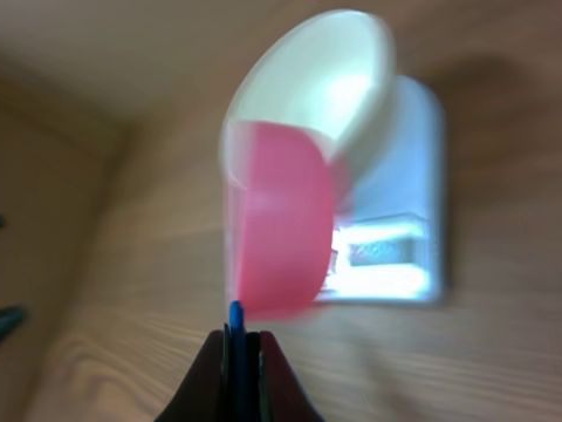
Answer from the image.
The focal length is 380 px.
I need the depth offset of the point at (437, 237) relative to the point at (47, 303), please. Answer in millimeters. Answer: -525
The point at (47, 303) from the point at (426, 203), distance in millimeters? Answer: 850
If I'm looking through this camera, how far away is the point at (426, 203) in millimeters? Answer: 297
